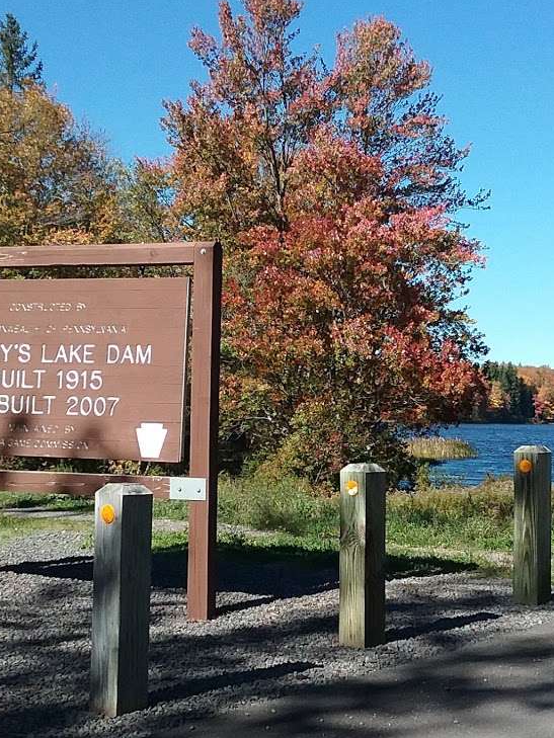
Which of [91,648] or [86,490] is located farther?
[86,490]

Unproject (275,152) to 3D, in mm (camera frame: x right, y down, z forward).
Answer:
(-9, -4854, 23254)

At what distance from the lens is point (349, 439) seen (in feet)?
52.6

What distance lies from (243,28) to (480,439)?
163 feet

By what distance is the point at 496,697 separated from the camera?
183 inches

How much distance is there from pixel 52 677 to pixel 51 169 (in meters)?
27.4

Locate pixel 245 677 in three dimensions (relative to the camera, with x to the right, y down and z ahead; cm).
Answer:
(-15, 153, 517)

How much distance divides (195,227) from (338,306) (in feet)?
24.2

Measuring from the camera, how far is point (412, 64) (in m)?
25.2

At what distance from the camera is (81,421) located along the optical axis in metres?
7.24

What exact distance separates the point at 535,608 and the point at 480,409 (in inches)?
407

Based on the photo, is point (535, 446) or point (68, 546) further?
point (68, 546)

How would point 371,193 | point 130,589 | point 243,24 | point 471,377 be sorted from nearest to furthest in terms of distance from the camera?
point 130,589, point 471,377, point 371,193, point 243,24

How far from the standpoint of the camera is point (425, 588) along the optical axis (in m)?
7.44

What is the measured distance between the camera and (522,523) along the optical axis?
6819mm

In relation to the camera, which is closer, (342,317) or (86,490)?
(86,490)

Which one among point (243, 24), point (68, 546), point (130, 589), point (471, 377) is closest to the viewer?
point (130, 589)

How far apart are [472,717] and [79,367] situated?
3.94 m

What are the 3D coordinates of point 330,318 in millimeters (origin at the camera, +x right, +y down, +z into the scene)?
(853, -800, 16309)

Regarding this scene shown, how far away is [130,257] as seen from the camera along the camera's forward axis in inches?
280

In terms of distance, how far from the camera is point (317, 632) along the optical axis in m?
6.15

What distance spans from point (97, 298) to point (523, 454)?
3.10 m

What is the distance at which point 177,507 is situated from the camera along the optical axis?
13.3 metres
